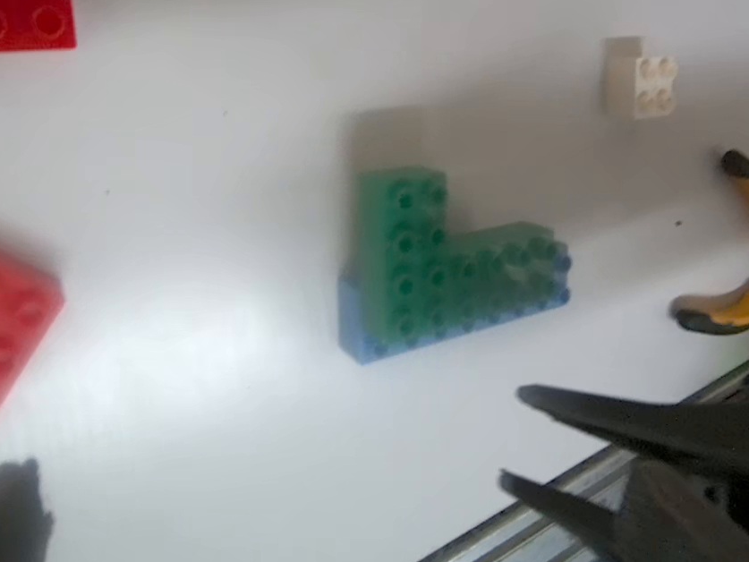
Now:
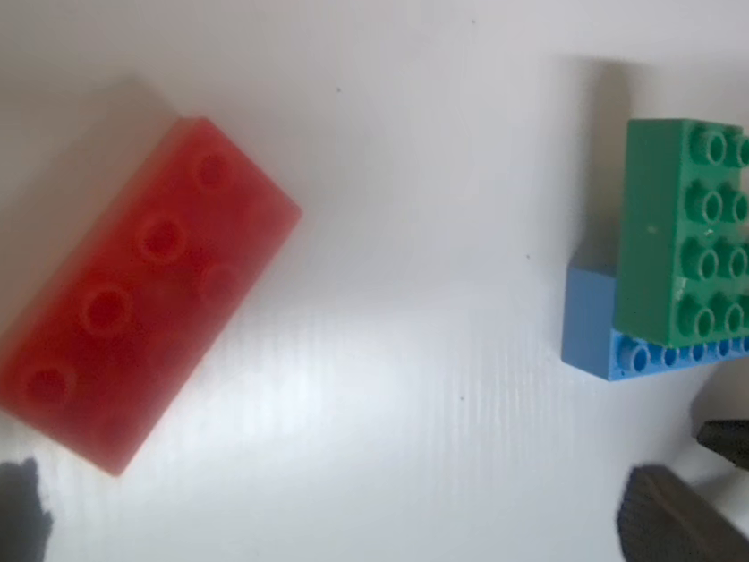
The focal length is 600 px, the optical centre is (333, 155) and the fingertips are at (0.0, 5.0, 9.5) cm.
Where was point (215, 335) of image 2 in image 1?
[4, 392]
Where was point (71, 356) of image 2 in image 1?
out of view
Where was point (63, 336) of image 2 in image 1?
out of view
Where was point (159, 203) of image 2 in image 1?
out of view
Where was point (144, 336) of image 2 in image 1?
out of view
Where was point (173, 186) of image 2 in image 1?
out of view
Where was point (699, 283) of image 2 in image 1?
[404, 296]
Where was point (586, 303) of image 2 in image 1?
[347, 306]
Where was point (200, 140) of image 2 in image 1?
out of view
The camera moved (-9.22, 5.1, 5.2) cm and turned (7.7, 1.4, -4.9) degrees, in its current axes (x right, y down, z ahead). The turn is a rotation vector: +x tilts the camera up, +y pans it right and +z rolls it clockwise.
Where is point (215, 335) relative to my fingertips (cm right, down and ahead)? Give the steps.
Match in image 1: (4, 392)
Lens distortion: small
Corrected for the turn = (4, 392) rotated by (-7.7, -1.4, 4.9) degrees = (-61, 462)
Disparity in x = -61 - 215 = -276 px
Pixels from centre = -61 - 333 = -394 px
Depth = (focal length * move right - pixels from centre * move ahead) / disparity = (600 * (-9.22) - (-394) * 5.2) / (-276) = (-5532 - (-2048.8)) / (-276) = -3483.2 / (-276) = 12.6 cm
Right of the camera ~ -2.5 cm
Down from the camera ~ 3.5 cm
From the fingertips = (right, down, depth) - fingertips = (-2.5, 3.5, 12.6) - (0.0, 5.0, 9.5) = (-2.5, -1.5, 3.1) cm
Between the fingers? no
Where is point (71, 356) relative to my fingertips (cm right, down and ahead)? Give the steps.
Match in image 1: out of view, so can't triangulate
Depth by eye ~ 11.4 cm
Right of the camera ~ -5.0 cm
Down from the camera ~ 3.6 cm
From the fingertips = (right, down, depth) - fingertips = (-5.0, 3.6, 11.4) - (0.0, 5.0, 9.5) = (-5.0, -1.4, 1.9) cm
Between the fingers? no
